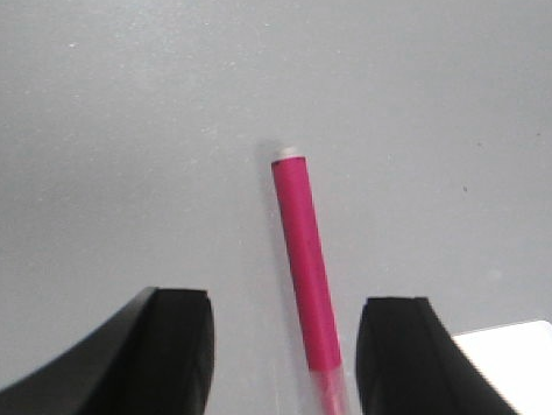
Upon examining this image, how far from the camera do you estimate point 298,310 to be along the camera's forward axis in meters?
0.258

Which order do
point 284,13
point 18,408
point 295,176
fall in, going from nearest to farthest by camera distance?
point 18,408 < point 295,176 < point 284,13

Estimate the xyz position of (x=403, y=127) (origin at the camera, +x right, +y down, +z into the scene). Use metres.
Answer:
(0.061, -0.038, 0.272)

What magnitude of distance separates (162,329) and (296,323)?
0.554ft

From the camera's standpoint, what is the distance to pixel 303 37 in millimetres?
273

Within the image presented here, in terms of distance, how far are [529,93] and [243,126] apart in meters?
0.140

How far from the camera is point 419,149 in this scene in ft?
0.892

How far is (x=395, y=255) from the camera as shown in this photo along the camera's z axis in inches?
10.58

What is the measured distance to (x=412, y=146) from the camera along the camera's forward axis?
27.2 cm

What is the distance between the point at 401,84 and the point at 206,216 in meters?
0.112

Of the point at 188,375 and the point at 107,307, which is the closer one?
the point at 188,375

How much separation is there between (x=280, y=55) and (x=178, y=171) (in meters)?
0.073

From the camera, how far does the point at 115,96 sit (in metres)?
0.269

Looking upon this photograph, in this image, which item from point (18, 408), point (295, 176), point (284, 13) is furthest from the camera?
point (284, 13)

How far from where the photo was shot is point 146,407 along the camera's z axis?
83mm

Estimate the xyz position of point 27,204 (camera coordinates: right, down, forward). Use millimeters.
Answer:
(-112, -1, 264)

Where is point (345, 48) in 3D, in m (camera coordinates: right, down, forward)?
(0.033, -0.077, 0.274)

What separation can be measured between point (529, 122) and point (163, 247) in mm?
185

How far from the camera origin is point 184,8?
10.73 inches

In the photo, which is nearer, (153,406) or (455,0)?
(153,406)

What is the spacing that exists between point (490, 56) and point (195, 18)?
14.4cm

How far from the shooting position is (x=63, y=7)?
0.271 m
